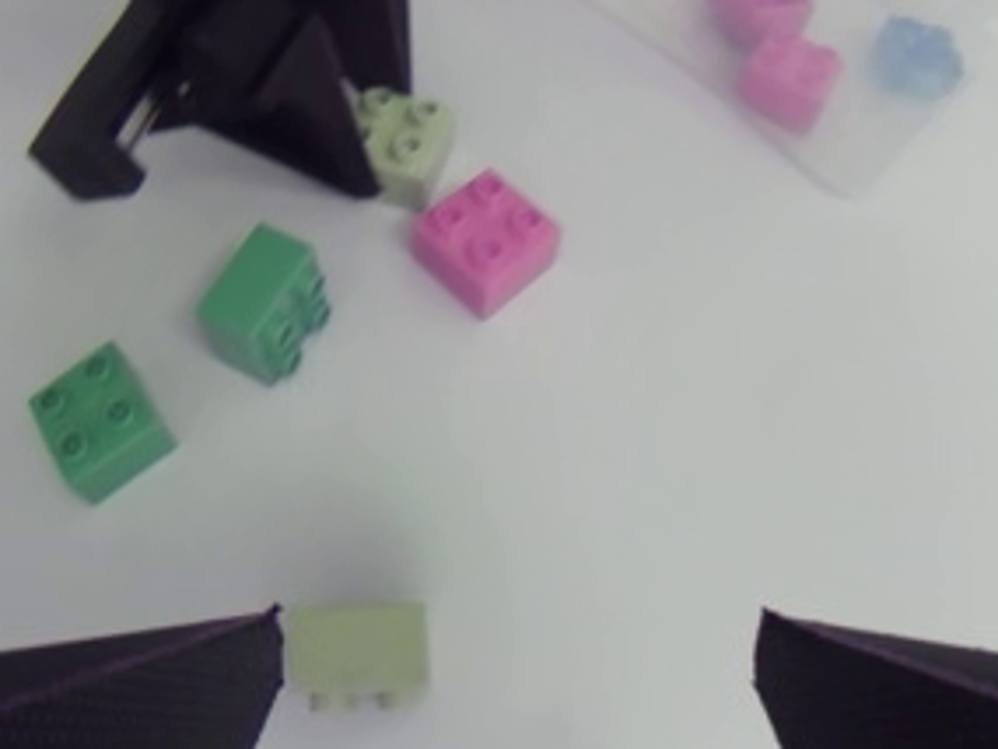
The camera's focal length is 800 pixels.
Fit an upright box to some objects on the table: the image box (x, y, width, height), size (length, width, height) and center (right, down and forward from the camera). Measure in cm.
green toy block: [32, 343, 143, 161]; [3.3, 3.2, 2.3]; [-11.1, 1.4, 20.5] cm
green toy block: [196, 224, 133, 161]; [3.3, 2.7, 3.2]; [-6.3, -1.6, 21.7] cm

